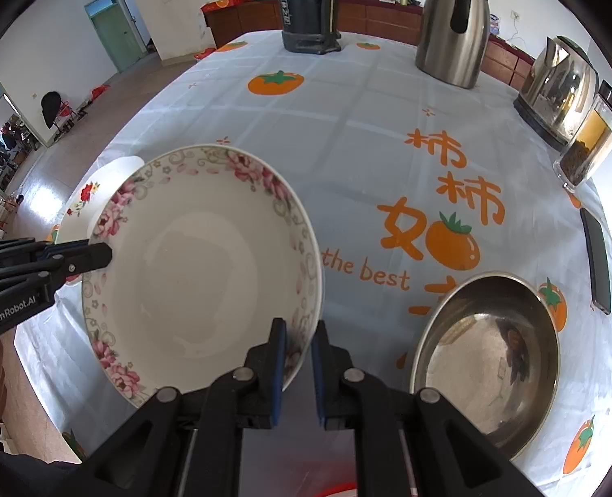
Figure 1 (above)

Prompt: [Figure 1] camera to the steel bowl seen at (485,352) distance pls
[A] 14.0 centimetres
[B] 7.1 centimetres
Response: [A] 14.0 centimetres

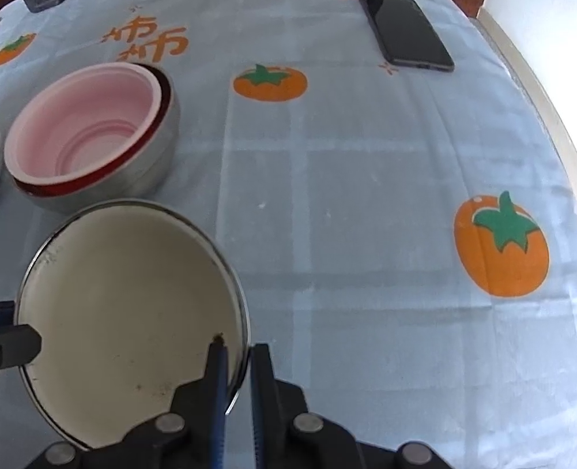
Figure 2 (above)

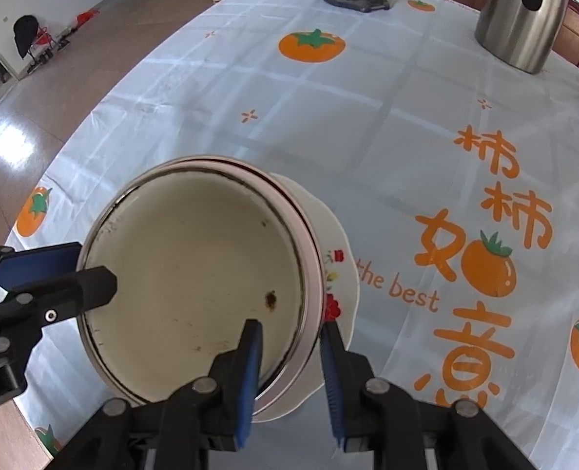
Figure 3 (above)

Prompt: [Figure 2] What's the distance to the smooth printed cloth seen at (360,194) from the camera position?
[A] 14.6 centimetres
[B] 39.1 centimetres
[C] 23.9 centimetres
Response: [C] 23.9 centimetres

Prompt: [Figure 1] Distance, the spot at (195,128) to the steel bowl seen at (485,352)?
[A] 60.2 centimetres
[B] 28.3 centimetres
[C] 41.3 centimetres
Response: [C] 41.3 centimetres

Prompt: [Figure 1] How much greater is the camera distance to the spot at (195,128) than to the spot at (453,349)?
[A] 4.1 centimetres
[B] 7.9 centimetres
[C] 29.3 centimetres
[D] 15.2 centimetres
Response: [D] 15.2 centimetres

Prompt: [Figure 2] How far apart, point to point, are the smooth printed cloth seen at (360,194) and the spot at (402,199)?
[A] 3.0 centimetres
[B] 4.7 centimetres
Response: [A] 3.0 centimetres

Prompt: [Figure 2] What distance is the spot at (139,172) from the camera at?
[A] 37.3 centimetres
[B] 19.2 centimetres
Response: [B] 19.2 centimetres

